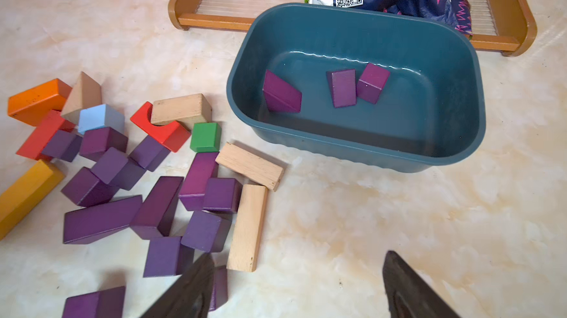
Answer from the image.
How far in front of the end effector tip, along its axis, is the shallow teal plastic bin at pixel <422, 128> in inches? Round it. Format: JSON

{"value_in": 7}

How far in front of the end effector tip, along its axis, is the purple cube at pixel <373, 79> in inches? Round it. Format: JSON

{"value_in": 8}

Does the hand's line of travel pass the purple cube at pixel <373, 79> at a distance of 2 in or less? Format: JSON

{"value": false}

